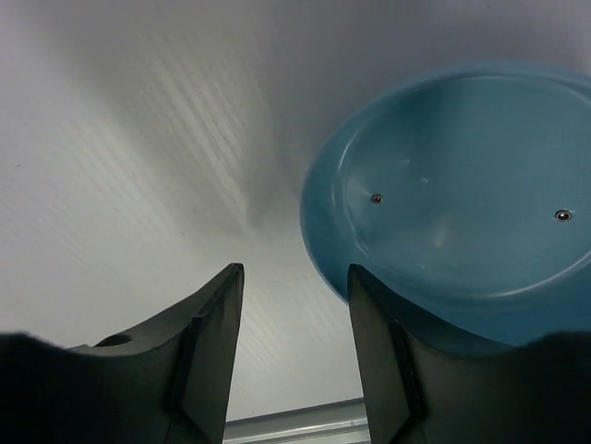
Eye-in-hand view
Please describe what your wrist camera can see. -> Two black gripper fingers reach in from the bottom of the view, over a pale, whitish surface. On the right is a smooth blue container or basin, partly cut off by the edge of the photo, with two small metallic-looking dots inside it. A metallic-looking strip runs along the bottom, and soft shadows fall across the surface.
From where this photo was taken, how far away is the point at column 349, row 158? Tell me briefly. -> Approximately 13.0 centimeters.
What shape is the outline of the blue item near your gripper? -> Rounded, like an oval.
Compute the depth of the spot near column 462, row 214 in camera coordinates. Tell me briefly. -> Around 13.8 centimeters.
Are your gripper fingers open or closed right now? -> Open
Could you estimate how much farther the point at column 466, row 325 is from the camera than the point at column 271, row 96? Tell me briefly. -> Around 2.7 centimeters deeper.
